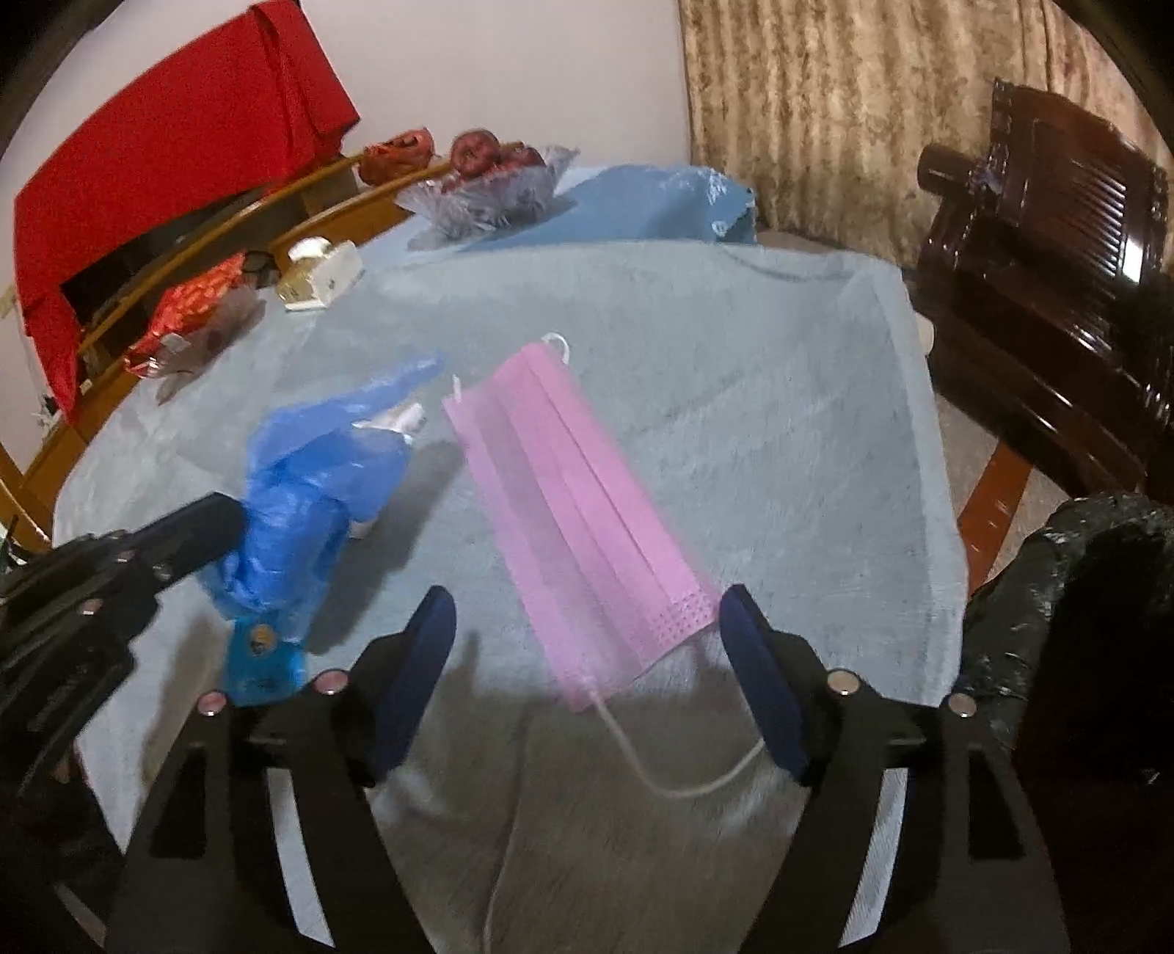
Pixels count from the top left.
Query: Not the length, the width: how wide is the pink face mask @ x=580, y=507, in inches?
Result: 2.5
Query: Which has the larger distance to the camera, the crumpled blue plastic bag @ x=309, y=500 or the pink face mask @ x=580, y=507?
Result: pink face mask
